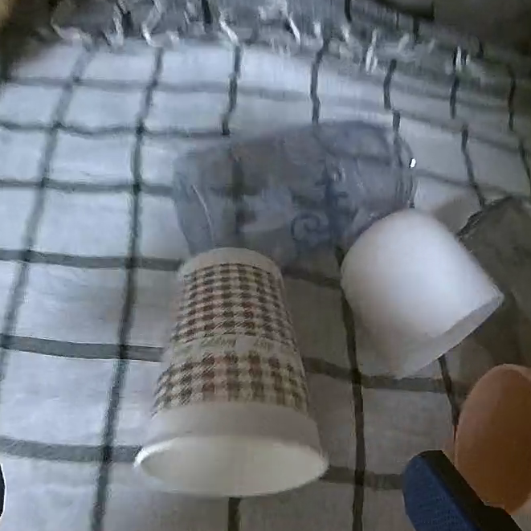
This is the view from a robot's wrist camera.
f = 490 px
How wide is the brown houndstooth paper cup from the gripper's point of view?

about 5.7 cm

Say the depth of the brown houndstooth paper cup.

about 15.8 cm

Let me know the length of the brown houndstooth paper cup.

about 10.5 cm

